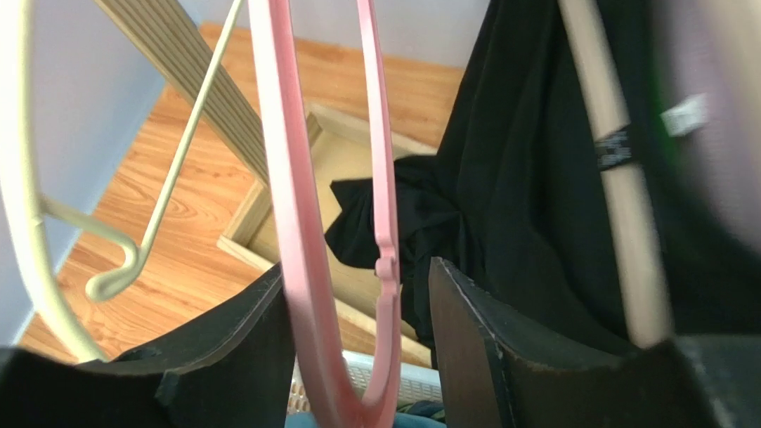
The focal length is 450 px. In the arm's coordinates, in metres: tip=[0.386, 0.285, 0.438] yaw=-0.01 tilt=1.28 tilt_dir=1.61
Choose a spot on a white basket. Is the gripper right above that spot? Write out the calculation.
White basket: at (419, 379)
Spot straight below the gripper: (364, 266)
Gap right in the picture ≈ -0.010 m (measured parallel to the ground, though from here the point appears right of the landing spot)
Gap up in the picture ≈ -0.020 m
Picture right, in the arm's axes = (cos(yaw), sin(yaw)) = (cos(-0.01), sin(-0.01)) = (1.000, -0.010)
Picture up, in the arm's axes = (-sin(yaw), cos(yaw)) = (0.010, 1.000)
Move = gap right · picture right + gap up · picture up = -0.010 · (1.000, -0.010) + (-0.020) · (0.010, 1.000) = (-0.010, -0.020) m
New position = tip + move = (0.386, 0.285) + (-0.010, -0.020) = (0.376, 0.265) m
Length of the move = √((-0.010)² + (-0.020)²) = 0.022 m
Lined up (within 0.02 m)? 0.022 ≥ 0.02, so no
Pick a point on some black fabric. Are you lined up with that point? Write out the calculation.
Black fabric: at (501, 202)
Spot straight below the gripper: (364, 266)
Gap right in the picture ≈ 0.072 m
Gap up in the picture ≈ 0.108 m
Picture right, in the arm's axes = (cos(yaw), sin(yaw)) = (cos(-0.01), sin(-0.01)) = (1.000, -0.010)
Picture up, in the arm's axes = (-sin(yaw), cos(yaw)) = (0.010, 1.000)
Move = gap right · picture right + gap up · picture up = 0.072 · (1.000, -0.010) + 0.108 · (0.010, 1.000) = (0.073, 0.107) m
New position = tip + move = (0.386, 0.285) + (0.073, 0.107) = (0.459, 0.392) m
Length of the move = √(0.073² + 0.107²) = 0.130 m
Lined up (within 0.02 m)? 0.130 ≥ 0.02, so no
